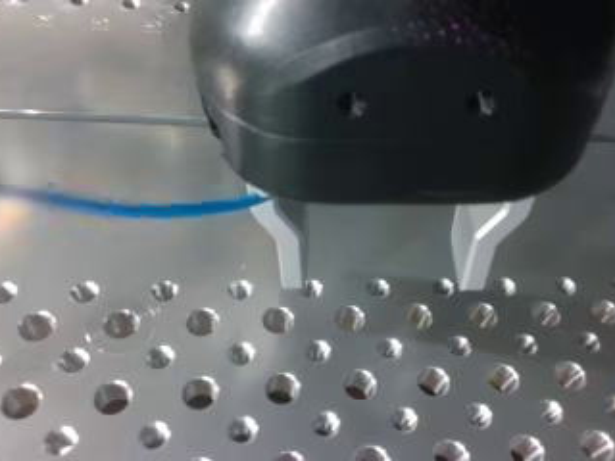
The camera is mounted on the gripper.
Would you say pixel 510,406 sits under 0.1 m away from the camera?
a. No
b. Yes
a
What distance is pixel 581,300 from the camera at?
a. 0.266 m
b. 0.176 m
b
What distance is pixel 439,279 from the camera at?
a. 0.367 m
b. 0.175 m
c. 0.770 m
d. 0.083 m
b
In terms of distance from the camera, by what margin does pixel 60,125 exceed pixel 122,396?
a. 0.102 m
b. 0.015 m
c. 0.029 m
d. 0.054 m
d
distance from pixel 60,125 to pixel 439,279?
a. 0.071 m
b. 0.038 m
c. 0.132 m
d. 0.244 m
c
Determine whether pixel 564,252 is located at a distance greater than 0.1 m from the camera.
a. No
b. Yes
b
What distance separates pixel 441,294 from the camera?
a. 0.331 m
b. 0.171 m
b
